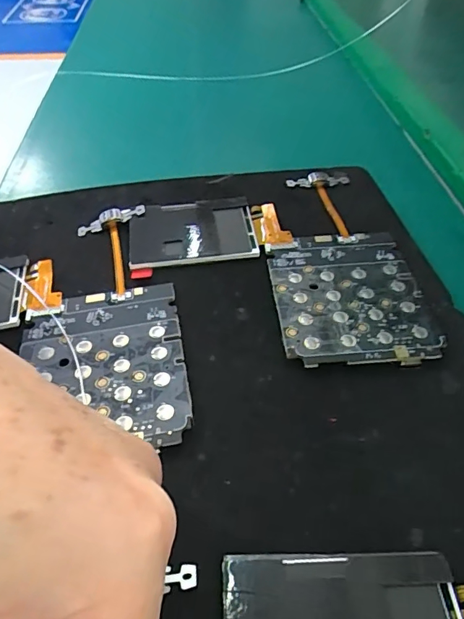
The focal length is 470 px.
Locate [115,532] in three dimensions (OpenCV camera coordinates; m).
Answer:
(-0.021, 0.041, 0.086)

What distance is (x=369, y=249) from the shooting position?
0.221 meters

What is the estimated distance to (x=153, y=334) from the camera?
18.8 centimetres

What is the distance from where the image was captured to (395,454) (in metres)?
0.155

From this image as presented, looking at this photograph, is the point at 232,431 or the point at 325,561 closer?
the point at 325,561

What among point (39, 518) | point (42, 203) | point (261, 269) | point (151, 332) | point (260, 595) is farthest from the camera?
point (42, 203)

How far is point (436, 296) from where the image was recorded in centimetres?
20.0

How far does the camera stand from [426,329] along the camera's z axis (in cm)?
18.5

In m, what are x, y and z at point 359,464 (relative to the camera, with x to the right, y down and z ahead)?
(0.042, 0.050, 0.153)

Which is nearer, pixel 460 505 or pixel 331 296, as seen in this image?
pixel 460 505

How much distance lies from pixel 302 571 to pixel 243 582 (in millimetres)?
16

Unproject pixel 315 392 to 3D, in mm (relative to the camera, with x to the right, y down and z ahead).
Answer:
(31, 30, 172)

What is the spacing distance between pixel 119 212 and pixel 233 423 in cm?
13.0

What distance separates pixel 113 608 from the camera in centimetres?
8.4

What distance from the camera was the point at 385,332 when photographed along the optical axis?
184 mm

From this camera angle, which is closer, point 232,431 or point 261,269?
point 232,431

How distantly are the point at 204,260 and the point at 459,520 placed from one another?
0.466 feet

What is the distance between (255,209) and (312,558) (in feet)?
0.534

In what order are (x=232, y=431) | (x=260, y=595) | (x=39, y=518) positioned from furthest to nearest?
(x=232, y=431) → (x=260, y=595) → (x=39, y=518)

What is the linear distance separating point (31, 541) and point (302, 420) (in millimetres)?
103

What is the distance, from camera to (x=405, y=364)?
0.176 m

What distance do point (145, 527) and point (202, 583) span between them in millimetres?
49

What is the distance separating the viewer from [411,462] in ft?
0.501
